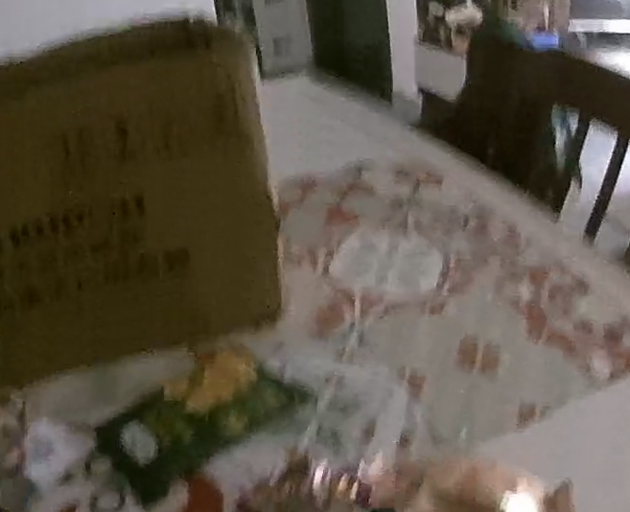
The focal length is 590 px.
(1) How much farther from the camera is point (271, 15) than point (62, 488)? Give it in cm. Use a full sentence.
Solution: Along the optical axis, point (271, 15) lies beyond point (62, 488) by 316.2 cm.
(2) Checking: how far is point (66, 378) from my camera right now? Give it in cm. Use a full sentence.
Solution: The camera sees point (66, 378) at a depth of 28.9 cm.
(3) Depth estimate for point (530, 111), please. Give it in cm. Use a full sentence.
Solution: The range from the camera to point (530, 111) is 64.4 cm.
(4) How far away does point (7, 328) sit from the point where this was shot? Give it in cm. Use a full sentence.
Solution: Point (7, 328) appears at a camera distance of 26.4 cm.
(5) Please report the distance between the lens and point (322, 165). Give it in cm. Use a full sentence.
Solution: Measured from the camera, point (322, 165) is 49.6 cm away.
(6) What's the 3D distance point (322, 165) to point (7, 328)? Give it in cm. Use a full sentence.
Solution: From point (322, 165) to point (7, 328) it is 30.2 cm.
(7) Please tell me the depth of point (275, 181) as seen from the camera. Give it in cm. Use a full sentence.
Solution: The scene depth at point (275, 181) is 47.5 cm.
